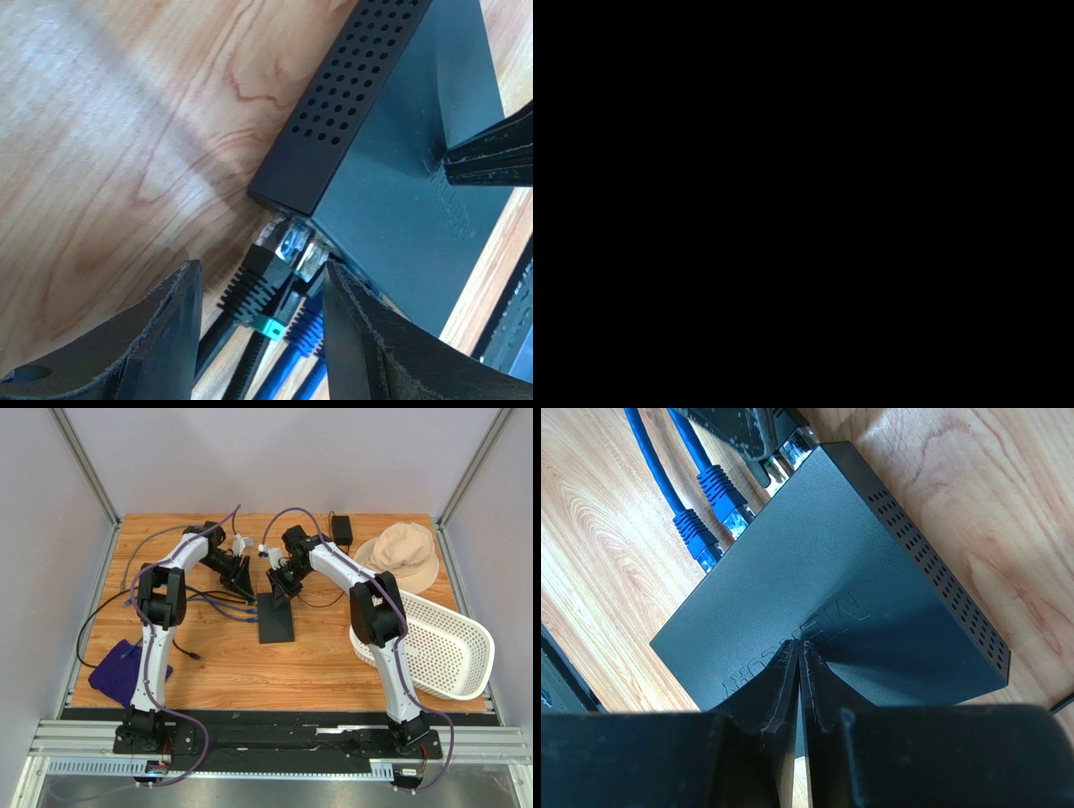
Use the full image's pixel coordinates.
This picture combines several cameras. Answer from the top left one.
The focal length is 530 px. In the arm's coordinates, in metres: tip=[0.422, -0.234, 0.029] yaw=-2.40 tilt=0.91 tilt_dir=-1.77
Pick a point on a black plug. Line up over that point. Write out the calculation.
Black plug: pixel (255, 290)
Where the gripper would land: (256, 276)
Error right in the picture ≈ -0.001 m
Error up in the picture ≈ -0.004 m
Picture right, in the arm's axes = (cos(yaw), sin(yaw)) = (cos(-2.40), sin(-2.40)) = (-0.737, -0.675)
Picture up, in the arm's axes = (-sin(yaw), cos(yaw)) = (0.675, -0.737)
Move = error right × picture right + error up × picture up = -0.001 × (-0.737, -0.675) + (-0.004) × (0.675, -0.737) = (-0.002, 0.004) m
Target = tip + move = (0.422, -0.234) + (-0.002, 0.004) = (0.420, -0.230) m
Distance to move = √((-0.002)² + 0.004²) = 0.004 m
Lined up already (within 0.02 m)? 0.004 < 0.02, so yes
